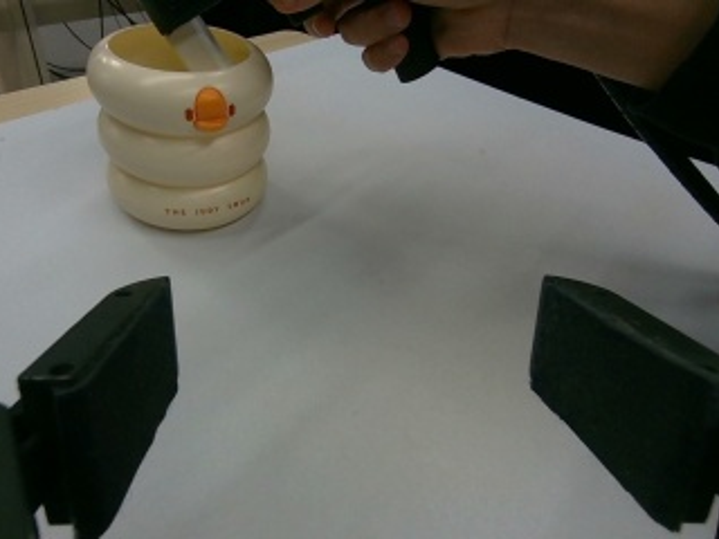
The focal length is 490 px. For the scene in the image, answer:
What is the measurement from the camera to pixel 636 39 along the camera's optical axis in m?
0.245

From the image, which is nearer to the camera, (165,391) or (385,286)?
(165,391)

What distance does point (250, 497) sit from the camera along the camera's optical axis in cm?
19.1

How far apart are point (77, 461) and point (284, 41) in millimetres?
672

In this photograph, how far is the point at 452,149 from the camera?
0.448m

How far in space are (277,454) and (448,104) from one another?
1.412ft

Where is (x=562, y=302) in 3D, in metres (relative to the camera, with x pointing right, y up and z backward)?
(0.037, -0.006, -0.092)

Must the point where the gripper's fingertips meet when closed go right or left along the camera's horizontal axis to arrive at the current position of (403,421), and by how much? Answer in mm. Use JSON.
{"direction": "right", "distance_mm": 20}

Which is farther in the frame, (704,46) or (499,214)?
(499,214)

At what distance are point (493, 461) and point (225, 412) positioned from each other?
0.122 metres

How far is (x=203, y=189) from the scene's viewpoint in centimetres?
28.0

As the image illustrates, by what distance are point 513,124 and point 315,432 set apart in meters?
0.410

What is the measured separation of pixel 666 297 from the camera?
0.336 m

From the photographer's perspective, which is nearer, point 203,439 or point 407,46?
point 203,439

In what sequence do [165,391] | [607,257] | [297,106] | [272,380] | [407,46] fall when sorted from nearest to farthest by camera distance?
[165,391] → [272,380] → [407,46] → [607,257] → [297,106]

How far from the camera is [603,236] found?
1.246 feet

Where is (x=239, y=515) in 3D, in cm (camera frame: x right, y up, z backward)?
(-4.7, -9.6, -18.5)

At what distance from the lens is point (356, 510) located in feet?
0.641

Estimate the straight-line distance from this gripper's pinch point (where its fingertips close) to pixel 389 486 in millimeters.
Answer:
125

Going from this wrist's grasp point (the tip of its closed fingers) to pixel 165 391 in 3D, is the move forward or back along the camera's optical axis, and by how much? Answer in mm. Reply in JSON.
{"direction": "back", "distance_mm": 23}

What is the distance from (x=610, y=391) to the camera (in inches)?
3.23

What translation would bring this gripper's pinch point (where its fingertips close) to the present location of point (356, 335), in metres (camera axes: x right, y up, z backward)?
(-0.002, -0.028, -0.150)

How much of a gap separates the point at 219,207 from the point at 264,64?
0.087m

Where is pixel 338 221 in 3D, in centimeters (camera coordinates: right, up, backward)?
(-1.6, 3.3, -33.9)

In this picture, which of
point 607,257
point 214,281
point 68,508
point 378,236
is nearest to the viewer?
point 68,508

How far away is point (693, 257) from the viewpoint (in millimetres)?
378

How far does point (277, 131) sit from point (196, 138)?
0.173 meters
